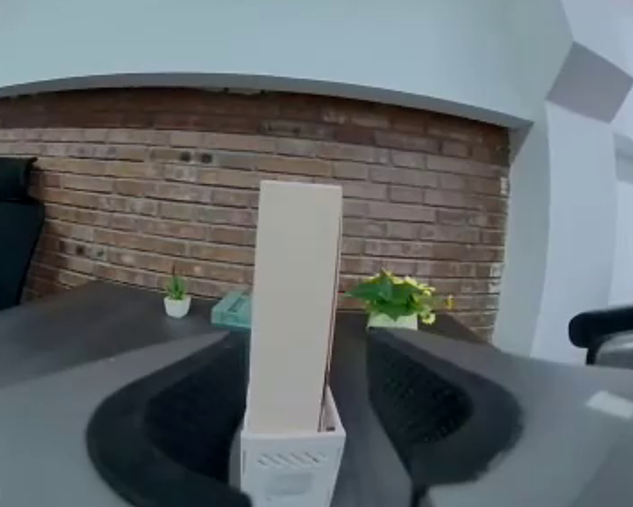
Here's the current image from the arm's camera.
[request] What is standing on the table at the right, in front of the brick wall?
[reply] It is a potted plant with green leaves and yellow flowers.
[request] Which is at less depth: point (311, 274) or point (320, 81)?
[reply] Point (311, 274)
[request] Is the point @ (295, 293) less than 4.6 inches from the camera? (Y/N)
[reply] N
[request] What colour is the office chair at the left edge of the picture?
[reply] Black
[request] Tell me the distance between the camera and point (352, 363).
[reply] 22.1 inches
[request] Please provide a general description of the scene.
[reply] A dark table stands before a brick wall framed by pale painted surfaces, with the dark jaws of a gripper in the foreground. A tall, cream-coloured rectangular object rises from a white container between the jaws. Two potted plants and a teal object rest farther back on the table, and parts of black chairs are visible at either side.
